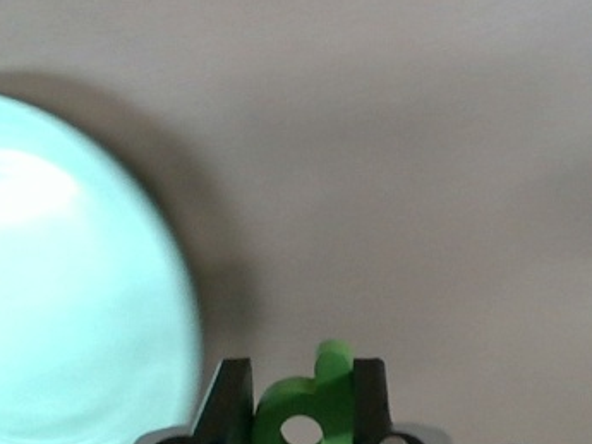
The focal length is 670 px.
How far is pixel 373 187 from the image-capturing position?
264 mm

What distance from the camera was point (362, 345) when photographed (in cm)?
28.6

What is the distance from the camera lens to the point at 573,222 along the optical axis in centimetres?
24.8

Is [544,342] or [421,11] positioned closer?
[421,11]

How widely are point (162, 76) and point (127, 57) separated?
1.7cm

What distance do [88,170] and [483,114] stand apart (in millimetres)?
161

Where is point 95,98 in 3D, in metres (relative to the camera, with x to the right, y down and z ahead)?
(-0.084, -0.052, 0.282)

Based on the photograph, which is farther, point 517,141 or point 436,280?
point 436,280

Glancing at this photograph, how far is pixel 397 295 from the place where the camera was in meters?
0.275

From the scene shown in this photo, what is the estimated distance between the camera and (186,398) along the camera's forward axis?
0.279 metres

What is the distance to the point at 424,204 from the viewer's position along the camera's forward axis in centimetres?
26.1

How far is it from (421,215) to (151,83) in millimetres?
122

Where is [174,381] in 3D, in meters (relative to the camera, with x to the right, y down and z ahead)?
(-0.049, 0.065, 0.285)

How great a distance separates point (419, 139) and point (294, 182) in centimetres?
5.4

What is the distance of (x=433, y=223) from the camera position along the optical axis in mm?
262

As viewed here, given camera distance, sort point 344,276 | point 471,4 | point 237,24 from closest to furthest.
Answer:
point 471,4 < point 237,24 < point 344,276

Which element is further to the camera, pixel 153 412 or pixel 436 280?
pixel 153 412

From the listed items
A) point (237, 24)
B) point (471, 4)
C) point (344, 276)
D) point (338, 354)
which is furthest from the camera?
point (344, 276)

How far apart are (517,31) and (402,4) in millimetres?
44

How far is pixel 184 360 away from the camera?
274 millimetres

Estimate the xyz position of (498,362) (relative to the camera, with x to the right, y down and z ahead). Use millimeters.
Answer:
(83, 57, 273)

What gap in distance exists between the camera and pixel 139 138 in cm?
28.2

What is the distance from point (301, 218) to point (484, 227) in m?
0.074
